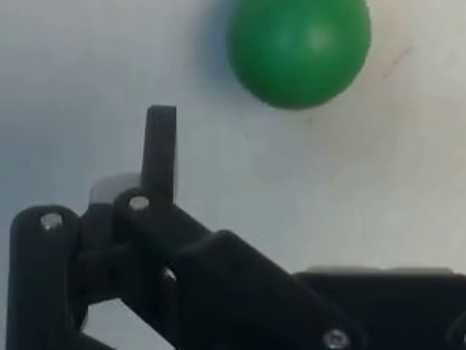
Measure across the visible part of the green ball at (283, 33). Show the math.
Physical size ≈ 4.1 cm
Edge pixels: (229, 33), (369, 33)
Size in the image = 369 - 229 = 140 px
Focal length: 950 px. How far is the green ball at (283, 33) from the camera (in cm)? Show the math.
Distance = focal length · physical size / size in the image = 950 · 4.1 / 140 = 27.8 cm
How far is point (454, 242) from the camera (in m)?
0.37
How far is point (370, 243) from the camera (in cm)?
37.1
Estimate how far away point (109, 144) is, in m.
0.34
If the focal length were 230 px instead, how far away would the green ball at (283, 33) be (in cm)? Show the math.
Distance = focal length · physical size / size in the image = 230 · 4.1 / 140 = 6.7 cm
